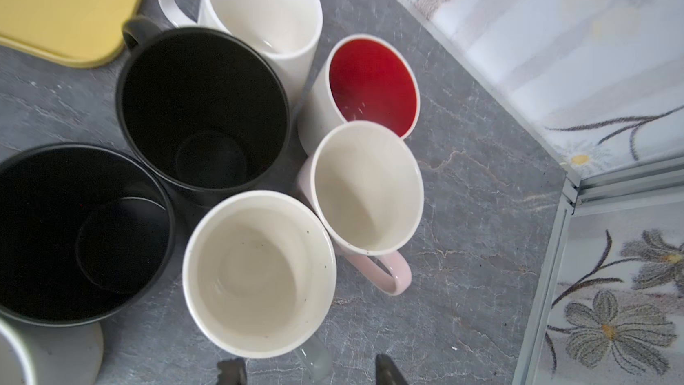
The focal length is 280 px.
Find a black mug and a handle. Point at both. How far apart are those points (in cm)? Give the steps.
Black mug: pixel (66, 229), depth ≈ 18.2 cm
Handle: pixel (395, 281), depth ≈ 18.8 cm
Offset across the image ≈ 22.1 cm
Depth offset = 18.8 − 18.2 = 0.6 cm
Straight-line distance = √(offset across the image² + depth offset²) = √(22.1² + 0.6²) = 22.1 cm
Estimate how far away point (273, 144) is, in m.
0.174
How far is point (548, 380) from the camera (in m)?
0.376
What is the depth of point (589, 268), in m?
0.406
